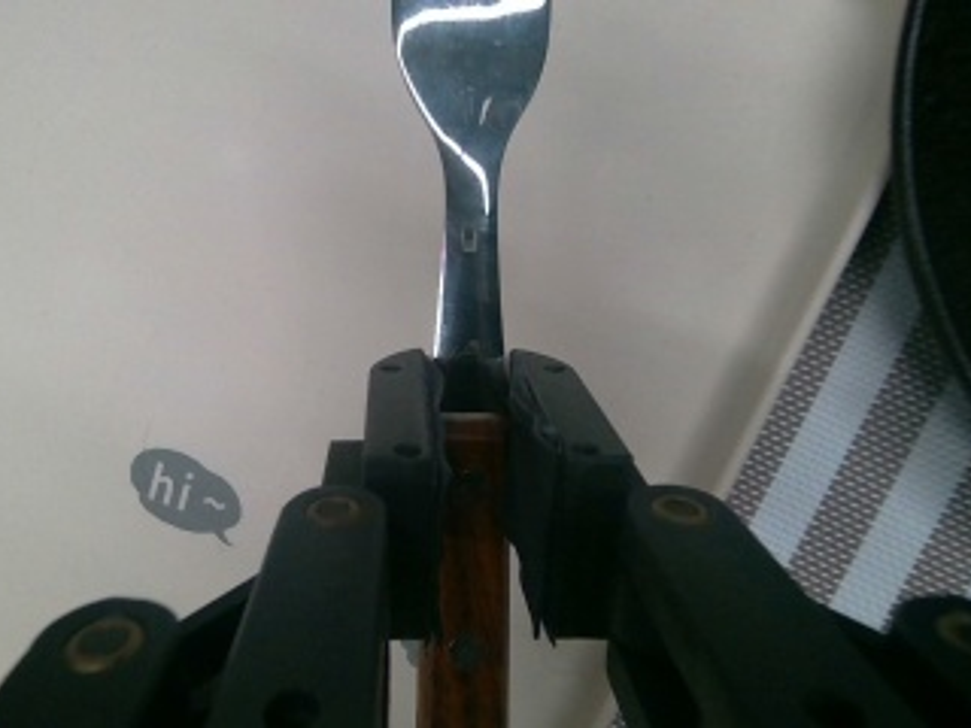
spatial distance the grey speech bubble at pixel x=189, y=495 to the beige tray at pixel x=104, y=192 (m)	0.084
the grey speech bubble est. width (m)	0.018
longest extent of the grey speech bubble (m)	0.032
